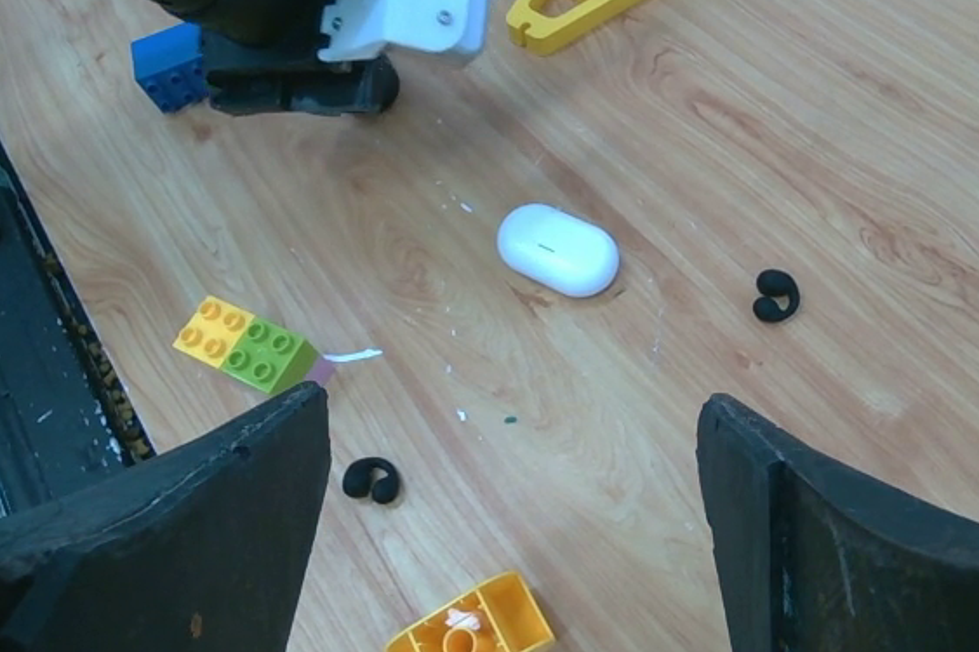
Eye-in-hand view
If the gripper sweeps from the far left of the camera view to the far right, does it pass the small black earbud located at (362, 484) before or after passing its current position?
Before
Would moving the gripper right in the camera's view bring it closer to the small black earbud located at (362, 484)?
No
